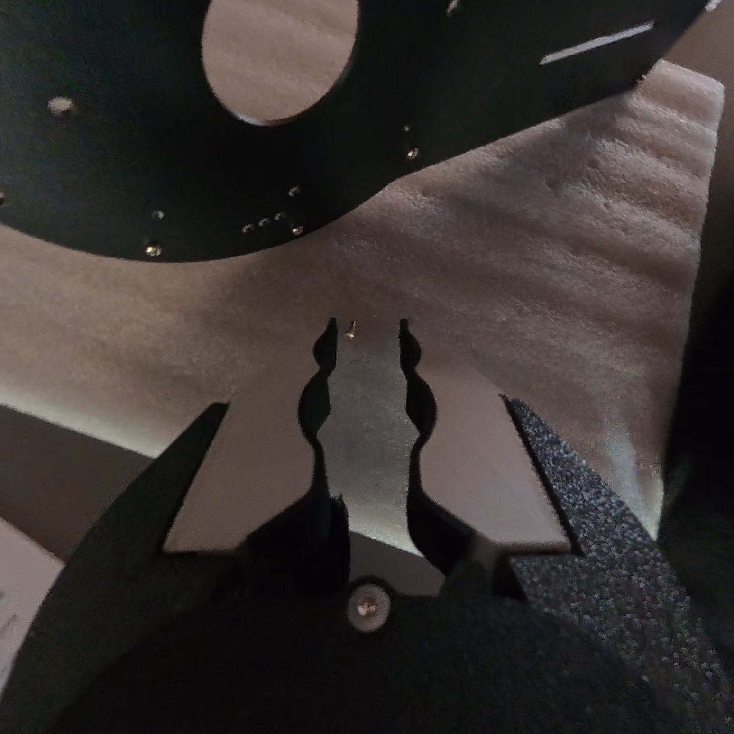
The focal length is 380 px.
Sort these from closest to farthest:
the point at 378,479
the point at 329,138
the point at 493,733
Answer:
1. the point at 493,733
2. the point at 329,138
3. the point at 378,479

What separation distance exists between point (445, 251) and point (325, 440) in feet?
0.32

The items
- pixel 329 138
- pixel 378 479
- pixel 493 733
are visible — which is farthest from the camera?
pixel 378 479

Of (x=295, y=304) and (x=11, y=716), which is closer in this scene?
(x=11, y=716)

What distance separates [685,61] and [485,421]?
0.883 feet

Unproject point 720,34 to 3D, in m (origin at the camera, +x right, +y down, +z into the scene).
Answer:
(0.207, -0.194, 0.216)

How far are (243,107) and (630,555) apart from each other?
21.3 cm

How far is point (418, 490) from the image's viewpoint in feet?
0.24

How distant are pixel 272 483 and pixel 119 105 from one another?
0.09 meters

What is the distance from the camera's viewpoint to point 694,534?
15.1 cm

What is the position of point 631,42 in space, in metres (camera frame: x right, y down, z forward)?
(0.114, -0.140, 0.160)

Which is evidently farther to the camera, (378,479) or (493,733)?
(378,479)

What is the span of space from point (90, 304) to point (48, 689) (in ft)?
0.46

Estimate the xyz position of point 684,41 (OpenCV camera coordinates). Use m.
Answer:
(0.183, -0.186, 0.212)

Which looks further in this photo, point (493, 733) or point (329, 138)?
point (329, 138)

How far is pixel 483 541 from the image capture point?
64 mm

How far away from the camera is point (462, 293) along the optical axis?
166 millimetres

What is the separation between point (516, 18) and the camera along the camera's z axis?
4.55 inches

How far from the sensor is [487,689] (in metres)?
0.04

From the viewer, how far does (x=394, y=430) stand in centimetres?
15.2

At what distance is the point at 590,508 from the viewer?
69mm

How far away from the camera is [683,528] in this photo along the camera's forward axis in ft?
0.51

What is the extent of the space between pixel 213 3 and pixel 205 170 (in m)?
0.15
